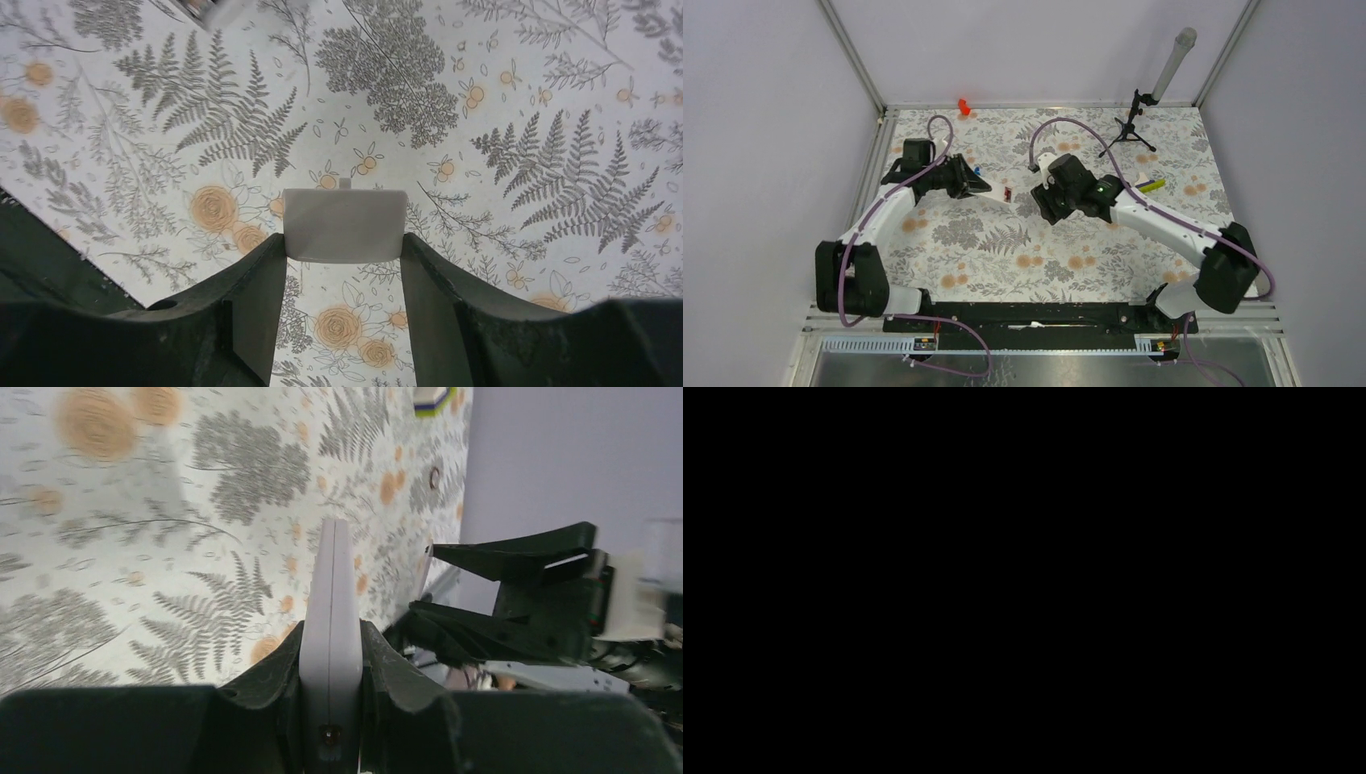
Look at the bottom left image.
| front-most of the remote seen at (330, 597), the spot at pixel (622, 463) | The remote seen at (330, 597). |
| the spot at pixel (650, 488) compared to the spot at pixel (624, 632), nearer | The spot at pixel (624, 632). |
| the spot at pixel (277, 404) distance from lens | 301 millimeters. |
